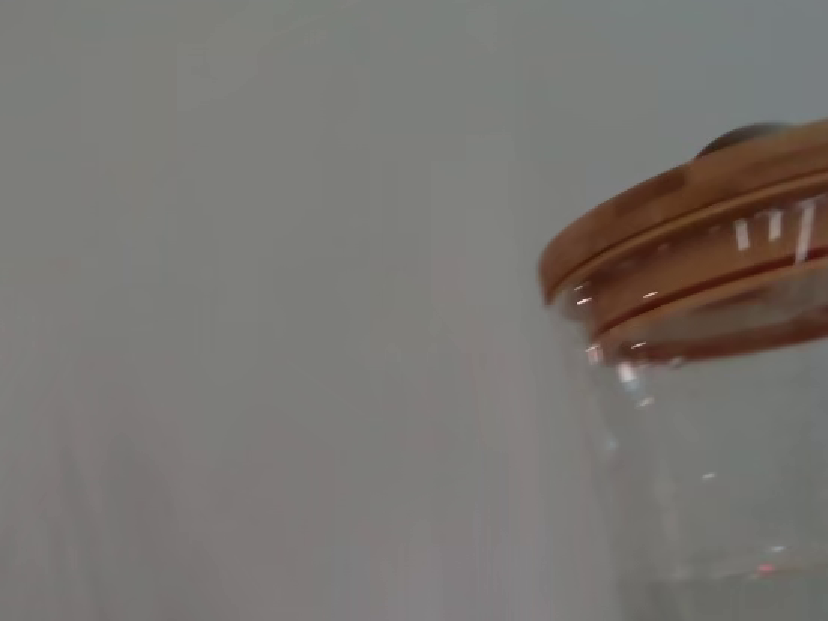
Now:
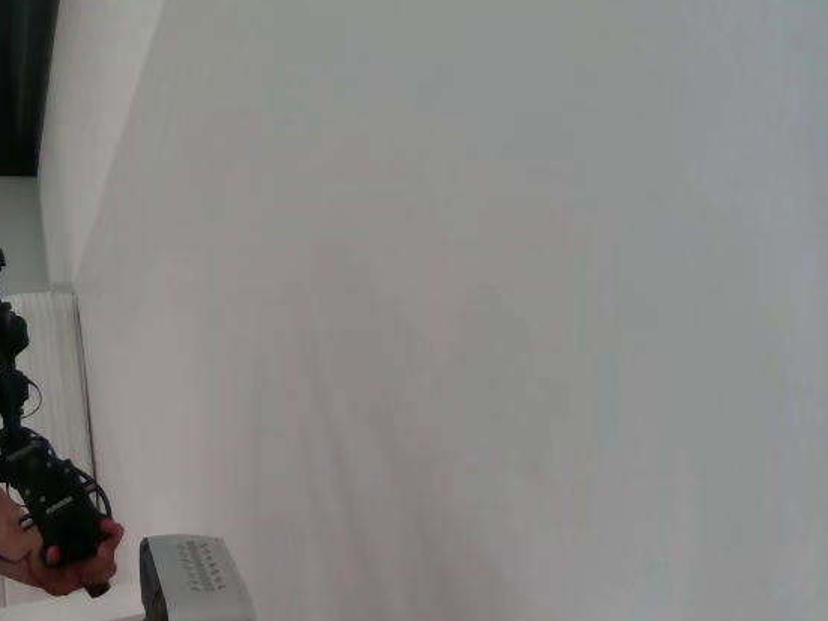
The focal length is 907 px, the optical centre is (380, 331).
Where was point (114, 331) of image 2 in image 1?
out of view
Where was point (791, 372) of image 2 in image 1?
[508, 476]
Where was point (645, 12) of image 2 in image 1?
[389, 166]
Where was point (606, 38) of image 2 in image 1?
[358, 184]
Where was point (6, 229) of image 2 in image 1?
out of view
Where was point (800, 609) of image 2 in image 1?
out of view
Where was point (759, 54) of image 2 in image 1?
[479, 210]
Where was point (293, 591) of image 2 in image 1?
out of view
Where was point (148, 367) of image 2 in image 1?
out of view
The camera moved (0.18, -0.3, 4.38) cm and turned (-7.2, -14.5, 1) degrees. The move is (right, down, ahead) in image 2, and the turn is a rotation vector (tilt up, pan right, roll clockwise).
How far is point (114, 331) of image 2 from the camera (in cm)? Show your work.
Same point in image 1: out of view, so can't triangulate
Estimated depth ≈ 212.9 cm
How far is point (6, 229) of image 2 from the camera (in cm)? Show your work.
Same point in image 1: out of view, so can't triangulate
Estimated depth ≈ 393.8 cm
